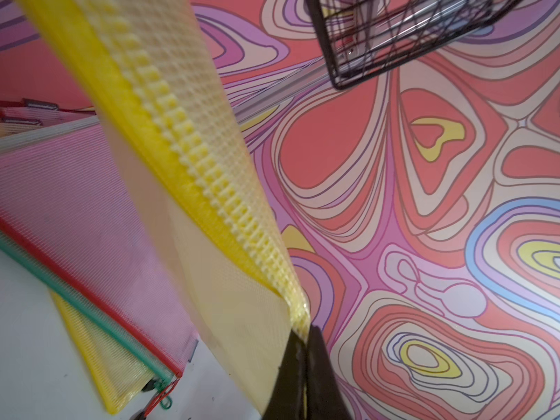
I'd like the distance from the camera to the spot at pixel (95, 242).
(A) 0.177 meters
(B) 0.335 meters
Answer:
(B) 0.335 meters
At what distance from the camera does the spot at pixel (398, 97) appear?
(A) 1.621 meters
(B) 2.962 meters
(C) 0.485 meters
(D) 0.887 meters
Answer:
(C) 0.485 meters
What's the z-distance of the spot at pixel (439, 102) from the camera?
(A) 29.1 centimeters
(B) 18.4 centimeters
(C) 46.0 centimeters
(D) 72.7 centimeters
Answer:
(C) 46.0 centimeters
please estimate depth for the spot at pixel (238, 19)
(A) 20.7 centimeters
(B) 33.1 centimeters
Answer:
(B) 33.1 centimeters
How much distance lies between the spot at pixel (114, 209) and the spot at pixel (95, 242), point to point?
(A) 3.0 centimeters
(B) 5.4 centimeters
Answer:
(B) 5.4 centimeters
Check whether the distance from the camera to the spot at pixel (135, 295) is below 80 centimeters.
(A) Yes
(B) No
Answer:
(A) Yes
